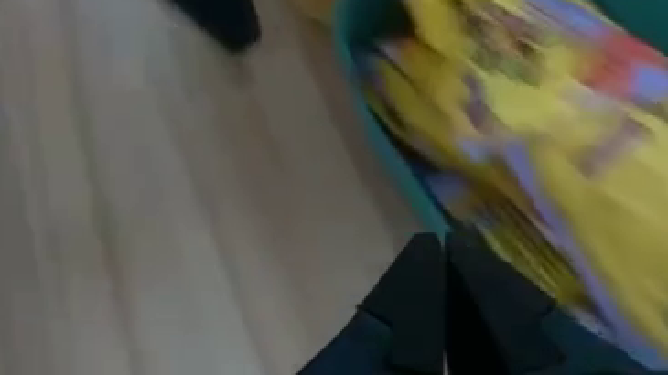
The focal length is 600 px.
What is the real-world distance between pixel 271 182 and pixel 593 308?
0.117 meters

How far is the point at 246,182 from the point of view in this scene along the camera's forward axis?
0.219 metres

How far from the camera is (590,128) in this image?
6.11 inches

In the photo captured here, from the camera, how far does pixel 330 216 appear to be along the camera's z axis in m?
0.213

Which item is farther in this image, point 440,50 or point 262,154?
point 262,154

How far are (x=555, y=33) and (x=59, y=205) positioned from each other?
0.577 feet

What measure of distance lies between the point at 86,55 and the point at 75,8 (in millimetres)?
26

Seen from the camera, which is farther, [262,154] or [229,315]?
[262,154]

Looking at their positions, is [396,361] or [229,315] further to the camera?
[229,315]

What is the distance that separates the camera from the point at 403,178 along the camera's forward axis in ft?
0.638

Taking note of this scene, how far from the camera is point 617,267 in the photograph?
0.478ft

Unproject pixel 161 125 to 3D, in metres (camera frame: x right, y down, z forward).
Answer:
(-0.065, -0.024, 0.230)

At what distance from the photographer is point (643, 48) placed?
0.165m

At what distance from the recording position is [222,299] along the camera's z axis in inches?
7.95

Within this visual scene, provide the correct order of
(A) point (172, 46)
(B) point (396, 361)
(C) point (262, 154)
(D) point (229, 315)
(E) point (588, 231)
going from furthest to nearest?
1. (A) point (172, 46)
2. (C) point (262, 154)
3. (D) point (229, 315)
4. (E) point (588, 231)
5. (B) point (396, 361)

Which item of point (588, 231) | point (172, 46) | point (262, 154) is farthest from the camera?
point (172, 46)

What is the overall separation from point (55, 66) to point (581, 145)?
0.200 metres

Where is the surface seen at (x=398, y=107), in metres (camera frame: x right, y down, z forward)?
(0.020, -0.025, 0.182)

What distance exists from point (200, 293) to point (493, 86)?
116 millimetres

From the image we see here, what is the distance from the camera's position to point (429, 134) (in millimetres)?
174

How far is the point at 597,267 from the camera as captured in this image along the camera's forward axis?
0.481 ft

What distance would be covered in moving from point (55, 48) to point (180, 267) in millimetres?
110

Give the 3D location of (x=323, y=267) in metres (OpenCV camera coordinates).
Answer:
(-0.003, 0.027, 0.205)
